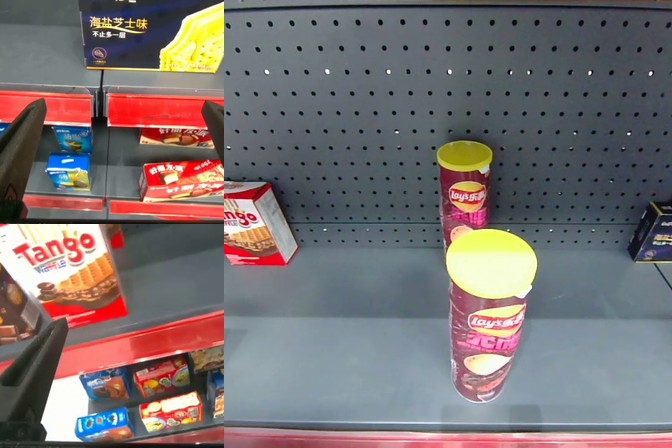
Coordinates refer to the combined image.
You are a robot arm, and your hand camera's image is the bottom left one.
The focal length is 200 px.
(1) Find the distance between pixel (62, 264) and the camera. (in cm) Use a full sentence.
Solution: From the viewpoint of this photo, pixel (62, 264) is 20.9 cm away.
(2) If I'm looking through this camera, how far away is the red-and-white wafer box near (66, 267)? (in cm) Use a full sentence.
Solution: Seen from the camera, the red-and-white wafer box near (66, 267) lies at a depth of 21.1 cm.
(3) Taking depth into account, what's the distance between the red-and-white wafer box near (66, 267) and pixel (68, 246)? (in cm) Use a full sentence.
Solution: A string stretched from the red-and-white wafer box near (66, 267) to pixel (68, 246) would measure 2.2 cm.
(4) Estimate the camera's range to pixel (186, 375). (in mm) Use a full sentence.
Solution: The range from the camera to pixel (186, 375) is 543 mm.
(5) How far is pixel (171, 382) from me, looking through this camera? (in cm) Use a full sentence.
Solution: Seen from the camera, pixel (171, 382) lies at a depth of 55.2 cm.
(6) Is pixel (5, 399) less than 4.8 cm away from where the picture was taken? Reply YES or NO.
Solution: NO
